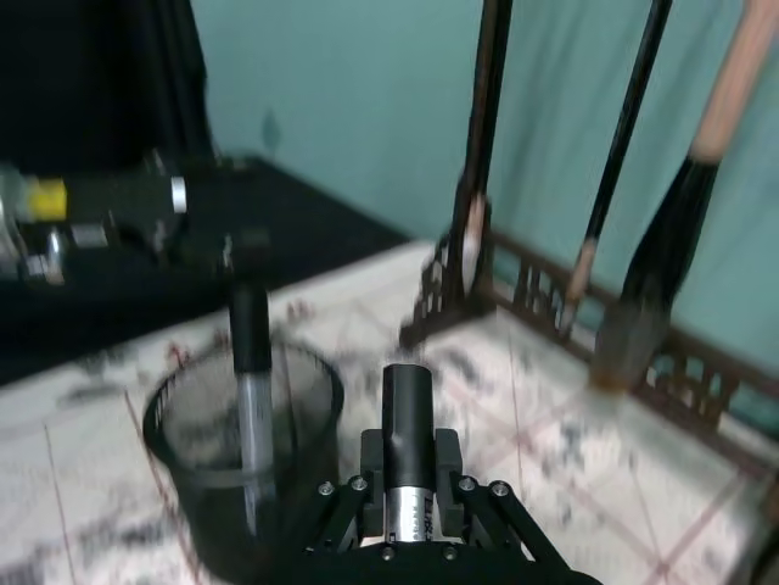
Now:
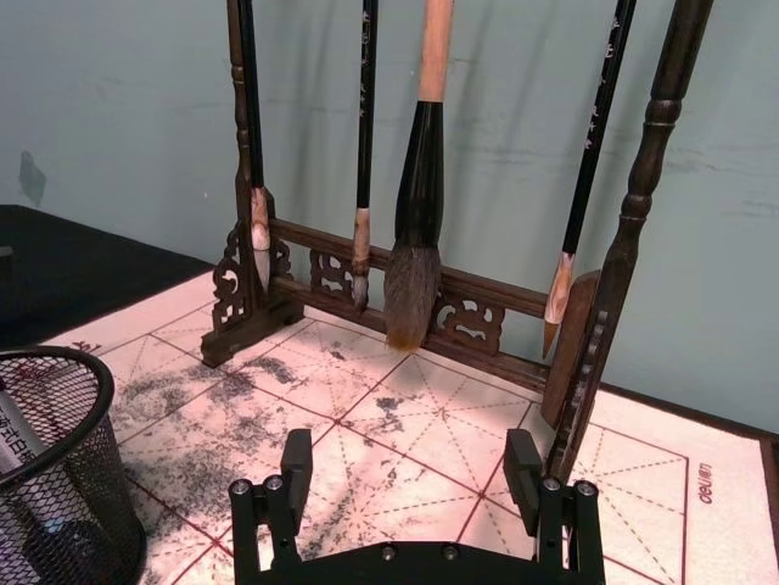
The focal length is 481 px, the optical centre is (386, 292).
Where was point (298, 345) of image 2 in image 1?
[488, 343]
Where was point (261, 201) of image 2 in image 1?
[479, 209]
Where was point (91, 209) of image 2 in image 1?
[315, 166]
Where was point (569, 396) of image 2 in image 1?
out of view
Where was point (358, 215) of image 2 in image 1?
[584, 248]
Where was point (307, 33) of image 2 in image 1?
[555, 20]
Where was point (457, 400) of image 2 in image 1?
[649, 450]
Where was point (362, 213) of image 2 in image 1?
[588, 249]
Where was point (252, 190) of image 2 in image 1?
[473, 197]
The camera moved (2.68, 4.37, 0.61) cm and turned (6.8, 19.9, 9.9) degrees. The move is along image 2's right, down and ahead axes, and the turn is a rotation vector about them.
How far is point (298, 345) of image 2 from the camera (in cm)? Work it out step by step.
Same point in image 1: (488, 343)
Lens distortion: small
With the camera's turn undone = (488, 343) rotated by (-6.8, -19.9, -9.9) degrees = (332, 397)
Disparity in y = 397 − 345 = 52 px
Pixels from centre = 397 − 292 = 105 px
Depth = (focal length × move down − pixels from centre × move ahead) ÷ disparity = (481 × 4.37 − 105 × 0.61) ÷ 52 = (2101.97 − 64.05) ÷ 52 = 2037.92 ÷ 52 = 39.2 cm
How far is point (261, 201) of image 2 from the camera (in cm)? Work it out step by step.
Same point in image 1: (479, 209)
Lens distortion: small
With the camera's turn undone = (479, 209) rotated by (-6.8, -19.9, -9.9) degrees = (300, 267)
Disparity in y = 267 − 201 = 66 px
Pixels from centre = 267 − 292 = -25 px
Depth = (focal length × move down − pixels from centre × move ahead) ÷ disparity = (481 × 4.37 − (-25) × 0.61) ÷ 66 = (2101.97 − (-15.25)) ÷ 66 = 2117.22 ÷ 66 = 32.1 cm
